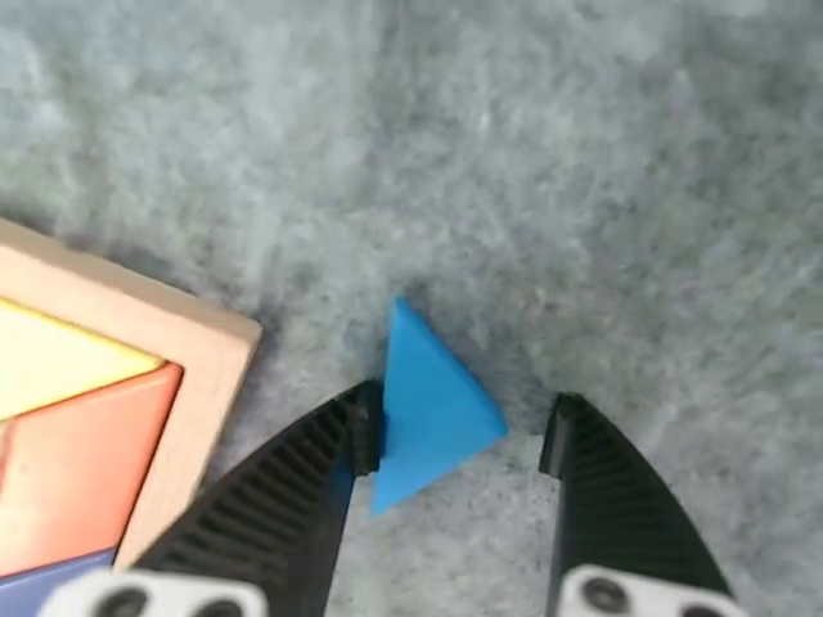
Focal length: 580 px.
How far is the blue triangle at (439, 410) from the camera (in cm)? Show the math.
Actual size ≈ 2.3 cm
Edges: (383, 405), (503, 417)
Apparent size = sqrt((503 - 383)^2 + (417 - 405)^2) = 121 px
Depth = focal length * actual size / apparent size = 580 * 2.3 / 121 = 11.0 cm
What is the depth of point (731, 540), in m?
0.13
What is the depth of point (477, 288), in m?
0.11
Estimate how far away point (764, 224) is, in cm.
10.0
